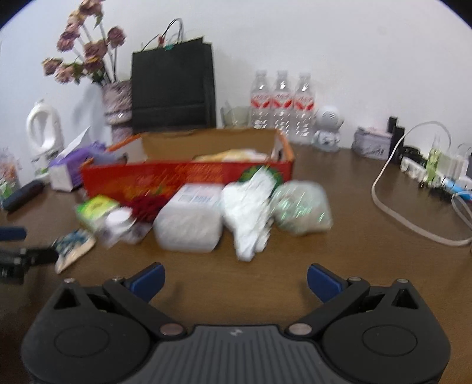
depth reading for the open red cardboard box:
27.2cm.
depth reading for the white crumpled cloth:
22.5cm.
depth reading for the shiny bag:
22.4cm.
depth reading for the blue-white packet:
21.1cm.
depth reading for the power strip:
41.9cm.
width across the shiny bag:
6.5cm.
